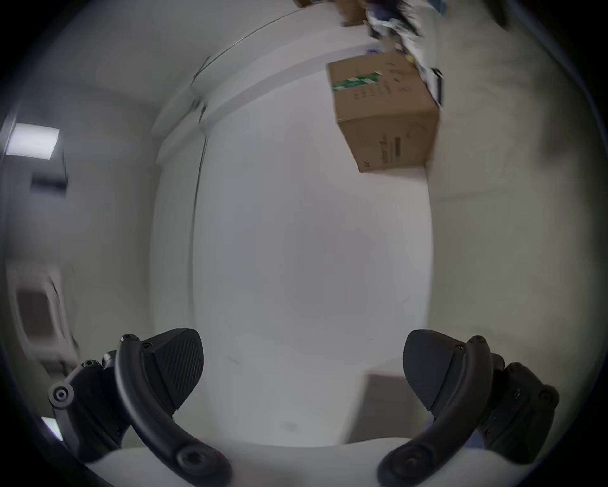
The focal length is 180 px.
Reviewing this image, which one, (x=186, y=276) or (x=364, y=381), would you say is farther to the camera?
(x=186, y=276)

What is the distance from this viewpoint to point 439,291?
83.5cm

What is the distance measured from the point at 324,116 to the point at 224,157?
4.464 ft

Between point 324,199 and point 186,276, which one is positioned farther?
point 186,276

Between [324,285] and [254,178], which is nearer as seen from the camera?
[324,285]

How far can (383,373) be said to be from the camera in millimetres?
1033

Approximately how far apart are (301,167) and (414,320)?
59.61 inches

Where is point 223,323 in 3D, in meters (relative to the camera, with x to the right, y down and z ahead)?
(-0.963, 0.941, 1.864)

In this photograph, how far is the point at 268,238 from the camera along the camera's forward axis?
1.610 metres

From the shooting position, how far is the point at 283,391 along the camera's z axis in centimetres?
145.1

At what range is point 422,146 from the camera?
803 mm

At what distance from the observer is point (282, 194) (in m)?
1.563

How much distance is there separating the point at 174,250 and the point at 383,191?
3133 mm

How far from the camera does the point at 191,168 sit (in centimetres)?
244.2

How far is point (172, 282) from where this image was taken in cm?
254.6

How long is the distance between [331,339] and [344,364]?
24.4 cm

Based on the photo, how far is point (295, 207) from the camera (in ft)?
4.918

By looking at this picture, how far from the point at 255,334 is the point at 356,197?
1579 mm

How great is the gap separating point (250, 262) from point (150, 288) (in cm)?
360.7

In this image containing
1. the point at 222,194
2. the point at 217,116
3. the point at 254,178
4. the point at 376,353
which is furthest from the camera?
the point at 217,116

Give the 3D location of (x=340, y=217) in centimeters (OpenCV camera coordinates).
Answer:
(27.1, -19.6, 131.9)

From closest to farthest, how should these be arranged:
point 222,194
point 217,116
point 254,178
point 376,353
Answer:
point 376,353 < point 254,178 < point 222,194 < point 217,116

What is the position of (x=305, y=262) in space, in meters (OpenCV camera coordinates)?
(0.009, 0.145, 1.431)
